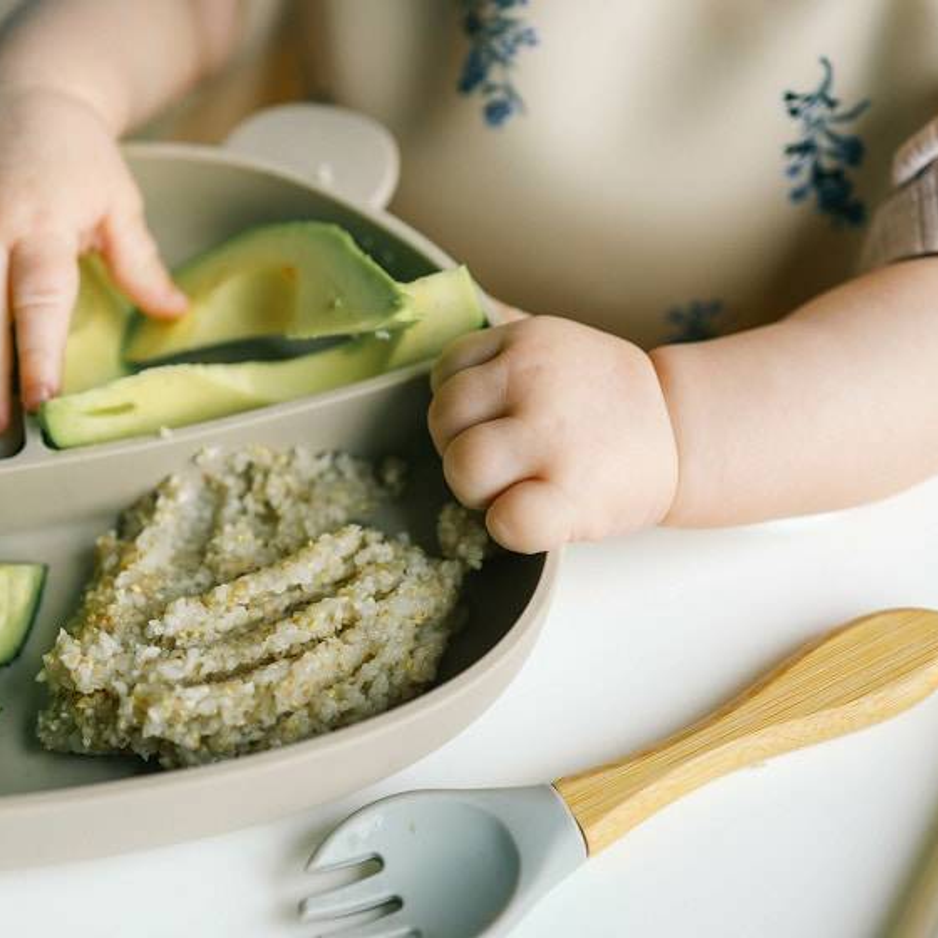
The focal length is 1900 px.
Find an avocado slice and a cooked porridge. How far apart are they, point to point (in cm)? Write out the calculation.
Avocado slice: pixel (260, 377), depth ≈ 39.1 cm
Cooked porridge: pixel (253, 610), depth ≈ 35.2 cm
Offset across the image ≈ 4.5 cm
Depth offset = 39.1 - 35.2 = 3.9 cm
Distance = √(offset across the image² + depth offset²) = √(4.5² + 3.9²) = 6.0 cm
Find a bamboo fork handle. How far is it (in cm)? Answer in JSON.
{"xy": [776, 717], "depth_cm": 34.2}
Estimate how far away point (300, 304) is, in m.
0.40
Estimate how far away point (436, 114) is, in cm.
46.7
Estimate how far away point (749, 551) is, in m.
0.38
